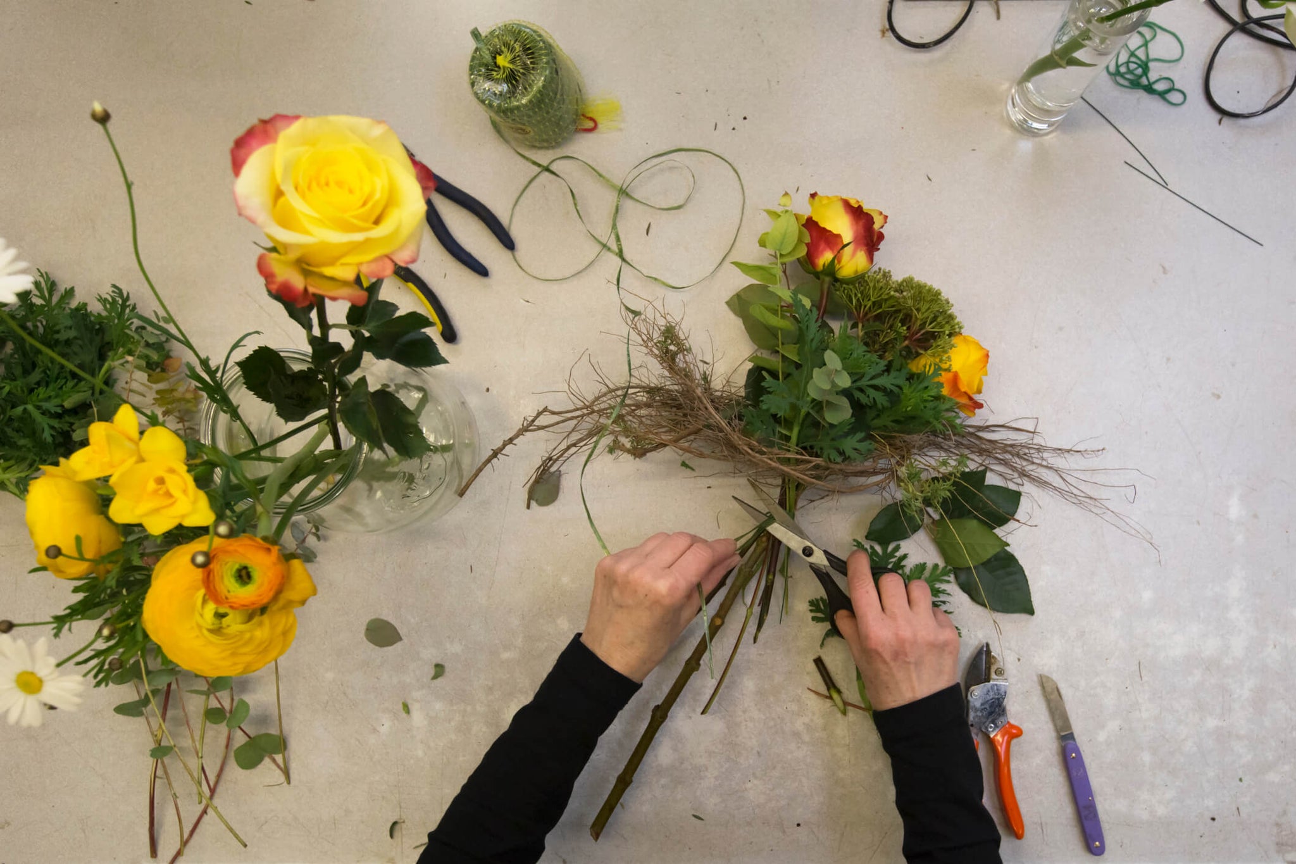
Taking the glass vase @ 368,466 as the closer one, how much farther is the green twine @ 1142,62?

154 millimetres.

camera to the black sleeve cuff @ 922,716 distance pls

788 millimetres.

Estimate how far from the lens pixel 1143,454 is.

877 millimetres.

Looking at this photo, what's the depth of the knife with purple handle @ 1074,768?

852 millimetres.

